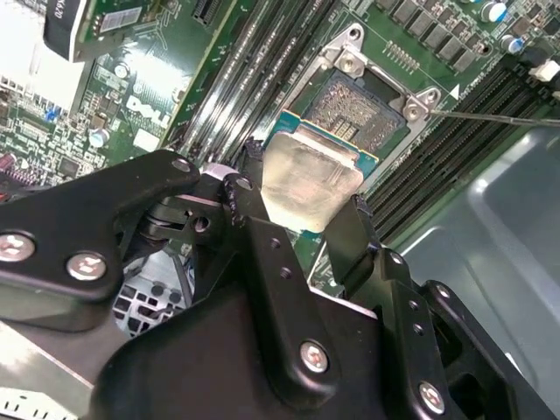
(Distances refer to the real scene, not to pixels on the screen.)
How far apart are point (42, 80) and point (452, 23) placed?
0.697ft

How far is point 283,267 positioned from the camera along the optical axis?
8.0cm

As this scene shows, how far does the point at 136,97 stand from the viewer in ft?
0.640

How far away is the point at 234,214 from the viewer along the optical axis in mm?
99

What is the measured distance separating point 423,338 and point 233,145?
15.6 centimetres

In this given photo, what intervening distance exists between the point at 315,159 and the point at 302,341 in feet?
0.290

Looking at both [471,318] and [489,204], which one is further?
[489,204]

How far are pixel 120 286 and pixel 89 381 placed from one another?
0.016m

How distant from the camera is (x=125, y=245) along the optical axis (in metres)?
0.090

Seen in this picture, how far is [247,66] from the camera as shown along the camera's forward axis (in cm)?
18.2

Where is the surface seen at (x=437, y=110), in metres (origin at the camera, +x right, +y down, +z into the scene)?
(0.086, -0.053, 0.186)

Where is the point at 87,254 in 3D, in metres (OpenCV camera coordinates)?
(-0.035, 0.008, 0.062)

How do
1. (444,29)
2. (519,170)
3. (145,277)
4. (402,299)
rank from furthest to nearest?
(145,277), (519,170), (444,29), (402,299)

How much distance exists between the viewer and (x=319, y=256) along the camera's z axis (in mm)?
262

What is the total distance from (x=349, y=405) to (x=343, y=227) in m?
0.089

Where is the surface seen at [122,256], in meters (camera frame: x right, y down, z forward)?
(-0.041, 0.013, 0.090)

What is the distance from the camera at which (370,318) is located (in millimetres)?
90

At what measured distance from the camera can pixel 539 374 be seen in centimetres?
14.3

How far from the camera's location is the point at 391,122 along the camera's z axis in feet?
0.646

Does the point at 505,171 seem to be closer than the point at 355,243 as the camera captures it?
No

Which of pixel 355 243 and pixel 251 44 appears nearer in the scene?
pixel 355 243

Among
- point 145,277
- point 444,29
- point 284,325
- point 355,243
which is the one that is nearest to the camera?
point 284,325

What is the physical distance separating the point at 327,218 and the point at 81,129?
15.7cm
